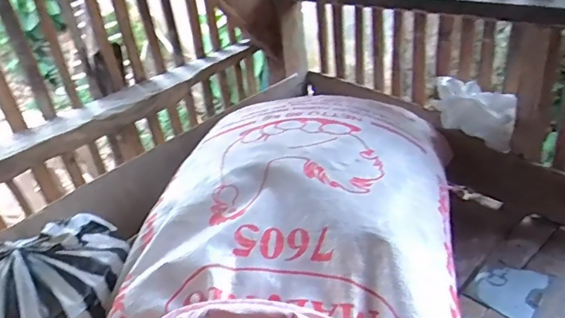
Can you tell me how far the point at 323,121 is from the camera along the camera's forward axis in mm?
795

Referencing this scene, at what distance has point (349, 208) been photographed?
630 mm

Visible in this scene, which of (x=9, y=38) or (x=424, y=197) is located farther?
(x=9, y=38)

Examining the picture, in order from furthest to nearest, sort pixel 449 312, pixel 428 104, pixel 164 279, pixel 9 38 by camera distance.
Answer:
pixel 428 104 > pixel 9 38 > pixel 164 279 > pixel 449 312

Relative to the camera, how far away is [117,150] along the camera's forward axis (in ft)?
3.647

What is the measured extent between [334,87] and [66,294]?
2.544ft

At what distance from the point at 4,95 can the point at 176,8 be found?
39.0cm

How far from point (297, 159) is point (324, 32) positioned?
51.5 cm

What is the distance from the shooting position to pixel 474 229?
0.903 metres

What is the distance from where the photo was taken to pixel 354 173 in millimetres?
679

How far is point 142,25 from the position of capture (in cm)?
103.3

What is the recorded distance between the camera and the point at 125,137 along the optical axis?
115.4cm

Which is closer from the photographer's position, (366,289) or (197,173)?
(366,289)

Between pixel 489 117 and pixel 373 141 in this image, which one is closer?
pixel 373 141

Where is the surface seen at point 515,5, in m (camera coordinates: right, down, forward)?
(0.353, -0.234, 0.744)

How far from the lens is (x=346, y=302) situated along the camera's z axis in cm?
56.5

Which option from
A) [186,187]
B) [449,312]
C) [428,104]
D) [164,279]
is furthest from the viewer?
[428,104]

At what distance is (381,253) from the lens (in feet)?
1.890

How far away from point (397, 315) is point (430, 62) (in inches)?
27.28

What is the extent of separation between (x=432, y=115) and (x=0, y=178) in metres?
0.820

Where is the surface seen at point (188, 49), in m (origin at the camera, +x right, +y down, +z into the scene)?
(-0.214, -0.251, 1.120)

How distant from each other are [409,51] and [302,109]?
0.264 meters

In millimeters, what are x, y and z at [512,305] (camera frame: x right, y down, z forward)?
(350, 222, 744)
